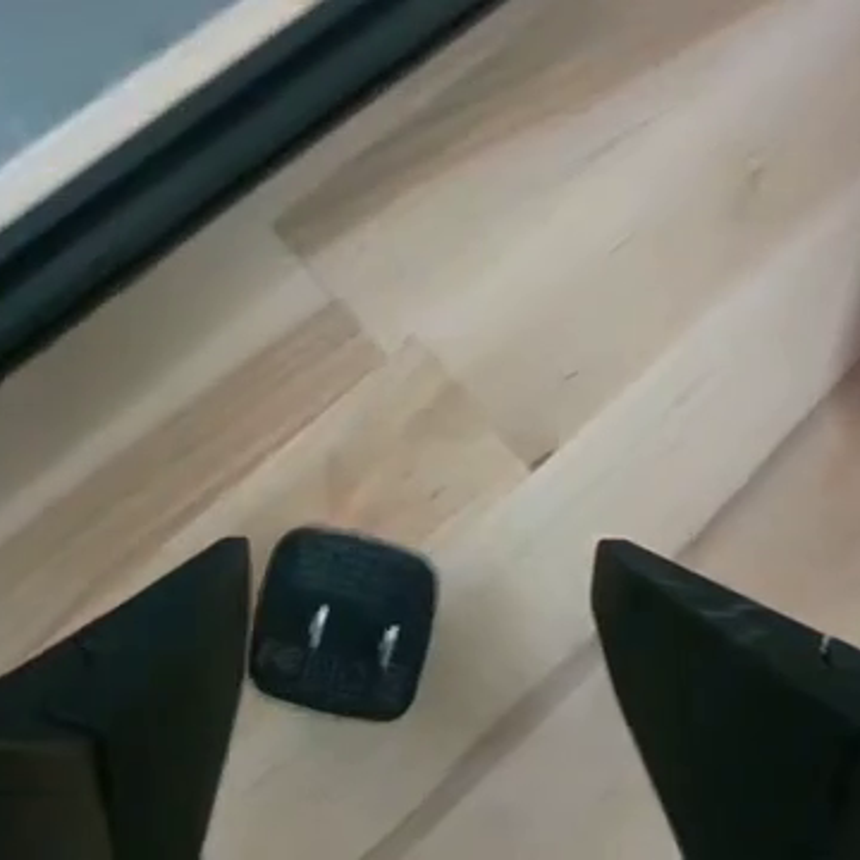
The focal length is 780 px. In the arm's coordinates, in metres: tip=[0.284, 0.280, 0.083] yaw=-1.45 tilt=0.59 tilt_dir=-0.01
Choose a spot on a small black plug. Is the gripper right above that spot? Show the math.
Small black plug: at (342, 624)
Going straight down, the gripper lands at: (397, 583)
Gap right in the picture ≈ -0.010 m
Gap up in the picture ≈ -0.007 m
Picture right, in the arm's axes = (cos(yaw), sin(yaw)) = (cos(-1.45), sin(-1.45)) = (0.121, -0.993)
Picture up, in the arm's axes = (-sin(yaw), cos(yaw)) = (0.993, 0.121)
Move = gap right × picture right + gap up × picture up = -0.010 × (0.121, -0.993) + (-0.007) × (0.993, 0.121) = (-0.008, 0.009) m
Target = tip + move = (0.284, 0.280) + (-0.008, 0.009) = (0.276, 0.289) m
Distance to move = √((-0.008)² + 0.009²) = 0.012 m
Lined up (within 0.02 m)? 0.012 < 0.02, so yes
